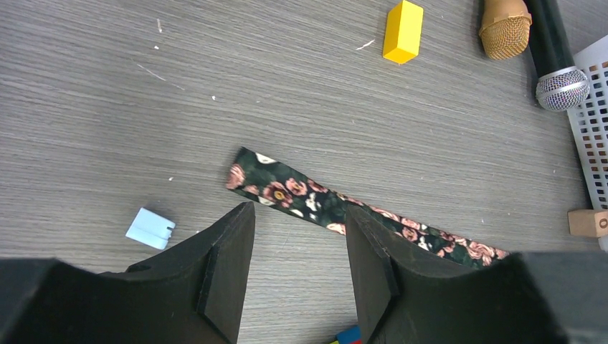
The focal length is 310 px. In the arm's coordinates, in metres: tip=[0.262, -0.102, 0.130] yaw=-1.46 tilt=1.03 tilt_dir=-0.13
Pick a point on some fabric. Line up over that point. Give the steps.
Fabric: at (264, 180)
Where the gripper would land: (247, 208)
Offset right in the image ≈ 0.007 m
Offset up in the image ≈ 0.021 m
Image right, in the arm's axes = (cos(yaw), sin(yaw)) = (cos(-1.46), sin(-1.46)) = (0.111, -0.994)
Image up, in the arm's axes = (-sin(yaw), cos(yaw)) = (0.994, 0.111)
Move = offset right · image right + offset up · image up = 0.007 · (0.111, -0.994) + 0.021 · (0.994, 0.111) = (0.022, -0.005) m
Target = tip + move = (0.262, -0.102) + (0.022, -0.005) = (0.284, -0.107) m
Distance to move = √(0.022² + (-0.005)²) = 0.023 m
Lined up before moving (within 0.02 m)? 0.023 ≥ 0.02, so no
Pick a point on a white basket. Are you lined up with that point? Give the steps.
White basket: at (588, 115)
Where the gripper would land: (247, 208)
Offset right in the image ≈ 0.416 m
Offset up in the image ≈ 0.117 m
Image right, in the arm's axes = (cos(yaw), sin(yaw)) = (cos(-1.46), sin(-1.46)) = (0.111, -0.994)
Image up, in the arm's axes = (-sin(yaw), cos(yaw)) = (0.994, 0.111)
Move = offset right · image right + offset up · image up = 0.416 · (0.111, -0.994) + 0.117 · (0.994, 0.111) = (0.162, -0.401) m
Target = tip + move = (0.262, -0.102) + (0.162, -0.401) = (0.424, -0.503) m
Distance to move = √(0.162² + (-0.401)²) = 0.432 m
Lined up (within 0.02 m)? 0.432 ≥ 0.02, so no
